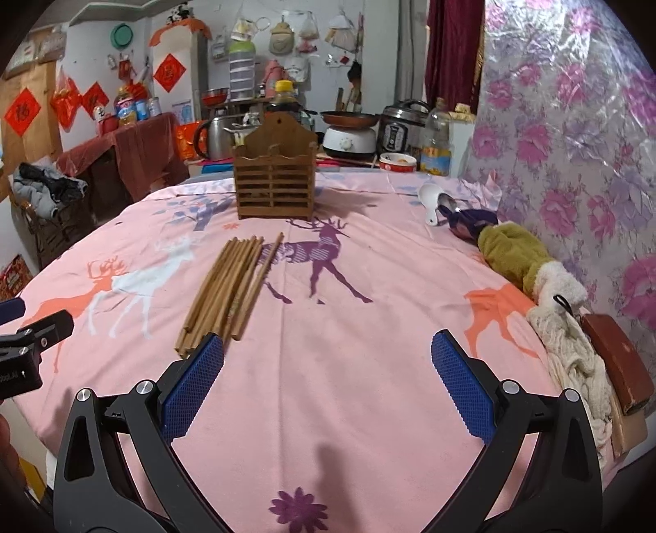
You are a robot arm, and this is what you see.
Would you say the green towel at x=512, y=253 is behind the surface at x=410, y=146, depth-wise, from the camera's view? No
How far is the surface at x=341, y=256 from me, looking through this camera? About 33.9 cm
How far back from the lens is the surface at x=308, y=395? About 17.0 cm
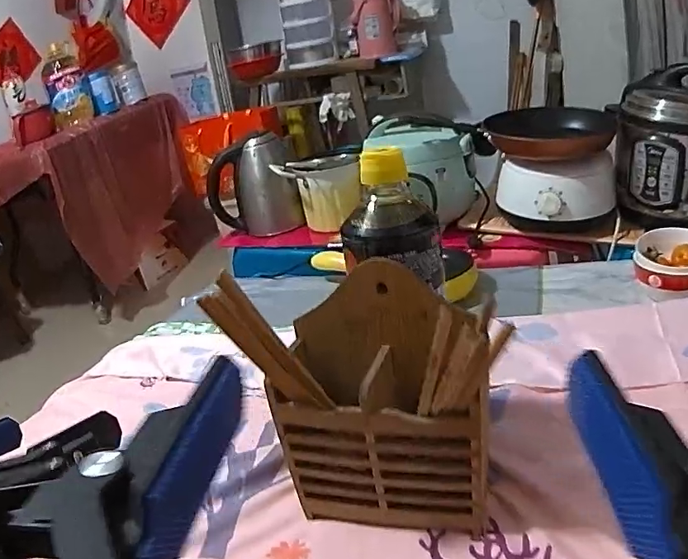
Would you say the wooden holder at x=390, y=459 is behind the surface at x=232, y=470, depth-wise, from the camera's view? No
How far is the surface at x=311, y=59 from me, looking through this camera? About 208.1 cm
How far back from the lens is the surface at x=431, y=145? About 88.1 cm
